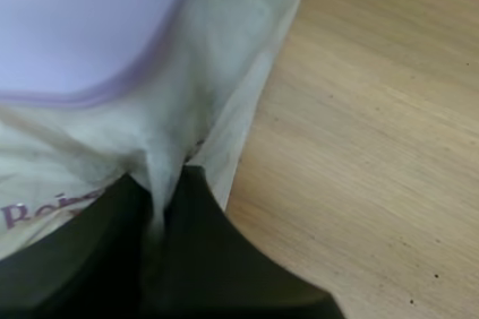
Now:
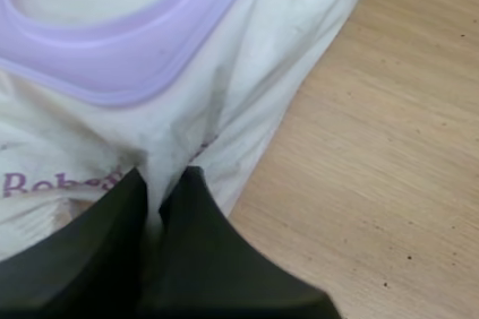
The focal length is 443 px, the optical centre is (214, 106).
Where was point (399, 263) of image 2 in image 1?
[425, 280]
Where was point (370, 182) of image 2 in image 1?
[398, 198]
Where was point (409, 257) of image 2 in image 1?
[436, 275]
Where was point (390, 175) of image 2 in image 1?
[417, 192]
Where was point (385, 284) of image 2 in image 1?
[411, 301]
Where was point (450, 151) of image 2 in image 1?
[478, 169]
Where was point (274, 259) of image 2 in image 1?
[301, 271]
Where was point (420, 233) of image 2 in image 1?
[447, 252]
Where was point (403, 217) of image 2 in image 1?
[430, 235]
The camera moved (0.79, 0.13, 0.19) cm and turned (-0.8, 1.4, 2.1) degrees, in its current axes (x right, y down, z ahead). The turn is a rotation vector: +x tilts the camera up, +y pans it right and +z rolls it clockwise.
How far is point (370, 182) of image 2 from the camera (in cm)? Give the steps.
In image 1: (398, 198)
Lens distortion: small
Without the rotation = (398, 198) rotated by (0.8, -1.4, -2.1) degrees = (388, 184)
Shift in x = 388 - 370 = 18 px
Pixels from centre = 388 - 214 = 174 px
Depth = (focal length · move right - pixels from centre · move ahead) / shift = (443 · 0.79 - 174 · 0.19) / 18 = (349.97 - 33.06) / 18 = 316.91 / 18 = 17.6 cm
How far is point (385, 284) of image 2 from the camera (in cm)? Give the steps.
In image 1: (411, 301)
Lens distortion: small
Without the rotation = (411, 301) rotated by (0.8, -1.4, -2.1) degrees = (404, 285)
Shift in x = 404 - 385 = 19 px
Pixels from centre = 404 - 214 = 190 px
Depth = (focal length · move right - pixels from centre · move ahead) / shift = (443 · 0.79 - 190 · 0.19) / 19 = (349.97 - 36.1) / 19 = 313.87 / 19 = 16.5 cm
